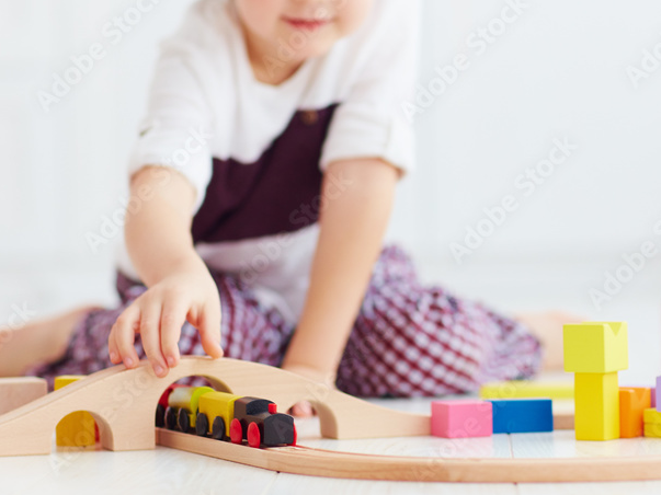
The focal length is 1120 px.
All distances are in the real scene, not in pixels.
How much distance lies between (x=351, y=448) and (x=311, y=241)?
0.56 meters

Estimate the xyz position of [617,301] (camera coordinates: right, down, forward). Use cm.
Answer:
(66, 12, 255)

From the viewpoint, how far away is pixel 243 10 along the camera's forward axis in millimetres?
1156

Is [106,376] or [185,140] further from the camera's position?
[185,140]

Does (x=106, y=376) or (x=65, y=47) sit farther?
(x=65, y=47)

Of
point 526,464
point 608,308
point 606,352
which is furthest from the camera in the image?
point 608,308

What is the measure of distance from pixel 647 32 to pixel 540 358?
1.60 m

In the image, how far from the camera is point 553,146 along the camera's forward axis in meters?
2.77

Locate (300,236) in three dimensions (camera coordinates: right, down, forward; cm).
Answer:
(-3, -1, 133)

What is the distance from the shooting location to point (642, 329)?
1.86 m

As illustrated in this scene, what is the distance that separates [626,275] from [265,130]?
5.81ft

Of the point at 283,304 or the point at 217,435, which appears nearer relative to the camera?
the point at 217,435

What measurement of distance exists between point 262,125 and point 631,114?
1.72m

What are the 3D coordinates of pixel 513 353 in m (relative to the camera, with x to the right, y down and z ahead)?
(0.22, 0.13, 1.36)

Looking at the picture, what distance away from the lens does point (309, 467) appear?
2.28 ft

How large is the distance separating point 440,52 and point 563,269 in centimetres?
63

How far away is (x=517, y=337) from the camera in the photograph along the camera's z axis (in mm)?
1375

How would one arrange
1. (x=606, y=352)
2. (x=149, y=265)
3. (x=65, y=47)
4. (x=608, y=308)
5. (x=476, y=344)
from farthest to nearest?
(x=65, y=47)
(x=608, y=308)
(x=476, y=344)
(x=149, y=265)
(x=606, y=352)

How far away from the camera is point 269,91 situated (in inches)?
48.9

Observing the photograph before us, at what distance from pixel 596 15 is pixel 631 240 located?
57 centimetres

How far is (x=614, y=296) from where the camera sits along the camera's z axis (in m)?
2.65

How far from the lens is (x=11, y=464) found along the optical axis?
0.76m

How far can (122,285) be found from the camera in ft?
4.54
